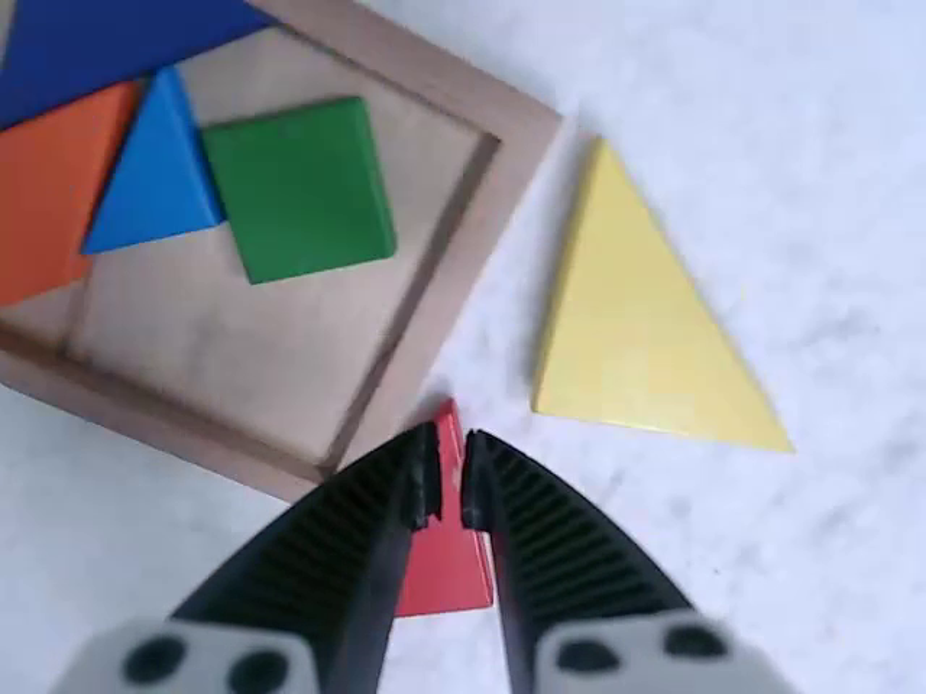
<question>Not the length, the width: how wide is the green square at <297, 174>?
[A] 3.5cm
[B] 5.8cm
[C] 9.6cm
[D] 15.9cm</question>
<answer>A</answer>
